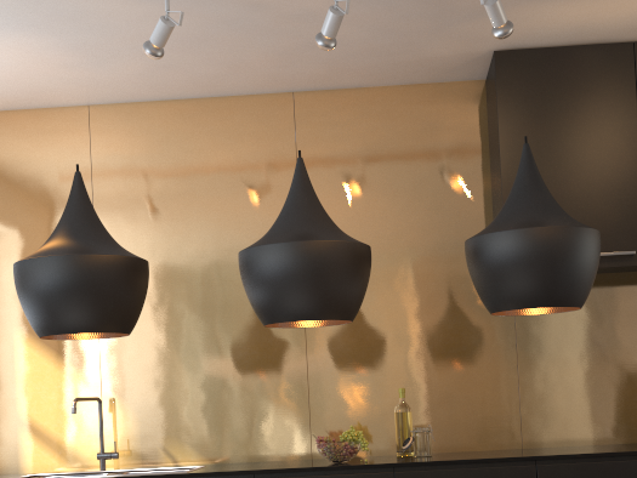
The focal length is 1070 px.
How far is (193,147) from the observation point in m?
5.69

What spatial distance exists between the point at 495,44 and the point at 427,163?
0.75 meters

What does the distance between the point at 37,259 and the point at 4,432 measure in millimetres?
2638

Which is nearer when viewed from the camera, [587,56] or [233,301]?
[587,56]

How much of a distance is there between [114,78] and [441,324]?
2009 mm

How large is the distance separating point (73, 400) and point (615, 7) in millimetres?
3072

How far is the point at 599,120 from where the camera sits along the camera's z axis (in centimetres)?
508

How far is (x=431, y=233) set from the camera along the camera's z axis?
5.53m

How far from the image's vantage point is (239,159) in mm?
5659

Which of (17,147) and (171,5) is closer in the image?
(171,5)

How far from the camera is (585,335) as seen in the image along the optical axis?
212 inches

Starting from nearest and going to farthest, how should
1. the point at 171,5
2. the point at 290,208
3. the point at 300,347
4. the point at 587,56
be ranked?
the point at 290,208 < the point at 171,5 < the point at 587,56 < the point at 300,347

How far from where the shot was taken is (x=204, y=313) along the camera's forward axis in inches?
219

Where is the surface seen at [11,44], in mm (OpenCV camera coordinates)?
(-1324, -830, 4815)

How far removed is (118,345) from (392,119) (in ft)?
6.01

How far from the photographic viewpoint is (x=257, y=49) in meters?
5.02

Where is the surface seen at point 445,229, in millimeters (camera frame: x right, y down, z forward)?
(653, -44, 5527)

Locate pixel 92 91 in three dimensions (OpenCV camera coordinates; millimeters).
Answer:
(-1127, -727, 5535)

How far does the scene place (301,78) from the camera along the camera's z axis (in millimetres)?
5474

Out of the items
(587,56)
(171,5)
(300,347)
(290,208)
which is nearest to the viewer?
(290,208)

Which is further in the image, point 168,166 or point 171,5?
point 168,166

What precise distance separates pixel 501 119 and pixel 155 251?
1.88 meters

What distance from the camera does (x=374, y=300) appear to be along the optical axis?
5.50 metres
